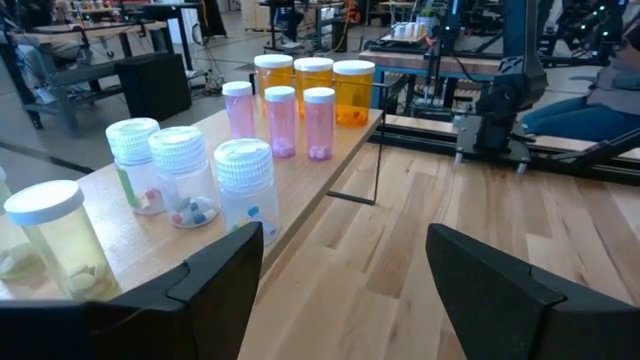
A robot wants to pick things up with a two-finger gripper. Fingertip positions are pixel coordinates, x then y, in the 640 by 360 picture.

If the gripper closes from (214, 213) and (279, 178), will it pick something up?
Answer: Yes

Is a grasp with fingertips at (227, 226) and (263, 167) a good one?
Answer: Yes

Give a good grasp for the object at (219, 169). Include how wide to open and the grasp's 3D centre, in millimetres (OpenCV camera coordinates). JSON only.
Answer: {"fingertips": [[202, 194], [293, 190]], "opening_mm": 55, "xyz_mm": [-45, 6, 199]}

